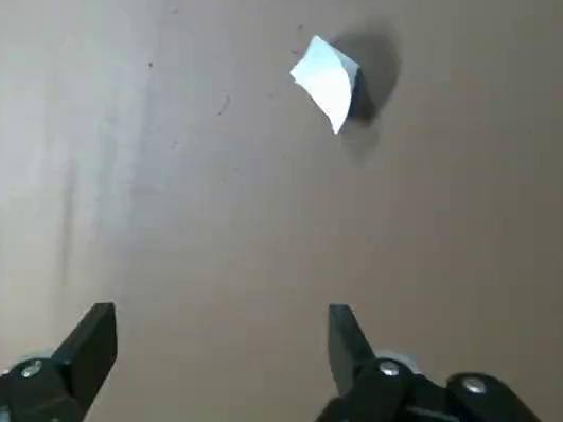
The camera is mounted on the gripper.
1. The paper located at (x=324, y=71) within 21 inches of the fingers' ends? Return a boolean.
true
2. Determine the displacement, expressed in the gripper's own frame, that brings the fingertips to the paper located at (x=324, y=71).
right by 2.7 inches, then up by 4.4 inches, then forward by 7.1 inches
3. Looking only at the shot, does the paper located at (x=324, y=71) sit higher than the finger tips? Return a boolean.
true
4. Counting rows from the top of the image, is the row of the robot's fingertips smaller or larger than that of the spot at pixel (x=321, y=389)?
smaller
